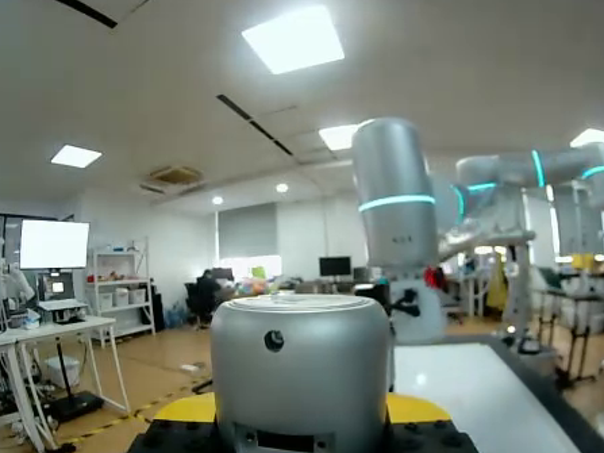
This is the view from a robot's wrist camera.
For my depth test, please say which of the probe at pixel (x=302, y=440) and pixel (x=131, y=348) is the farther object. pixel (x=131, y=348)
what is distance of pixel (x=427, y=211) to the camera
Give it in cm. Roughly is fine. 33 centimetres
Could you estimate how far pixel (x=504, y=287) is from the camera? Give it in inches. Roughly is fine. 138 inches
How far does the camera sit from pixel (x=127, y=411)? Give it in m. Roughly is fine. 1.49 metres
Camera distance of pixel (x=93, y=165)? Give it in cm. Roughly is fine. 322 centimetres
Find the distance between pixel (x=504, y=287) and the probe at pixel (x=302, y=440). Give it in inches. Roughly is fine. 185 inches
